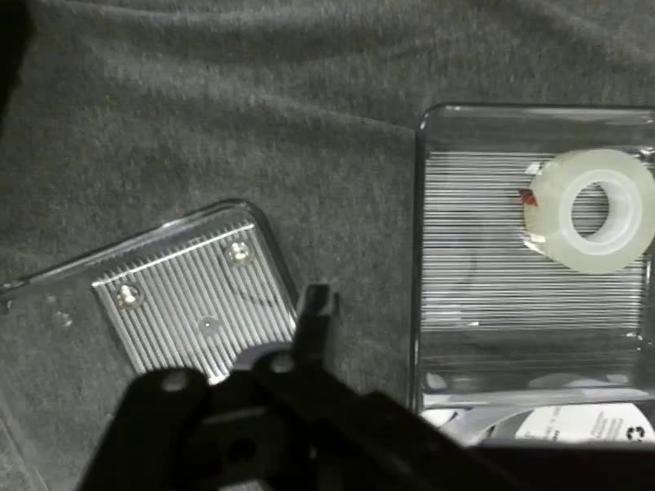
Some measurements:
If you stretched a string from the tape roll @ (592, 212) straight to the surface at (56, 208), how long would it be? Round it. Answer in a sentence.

The straight-line distance between the tape roll @ (592, 212) and the surface at (56, 208) is 24 cm.

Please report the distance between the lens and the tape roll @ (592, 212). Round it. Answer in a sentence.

In this image, the depth of the tape roll @ (592, 212) is roughly 26 cm.

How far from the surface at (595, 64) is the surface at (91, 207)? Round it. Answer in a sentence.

The estimated distance from the surface at (595, 64) to the surface at (91, 207) is 23 cm.

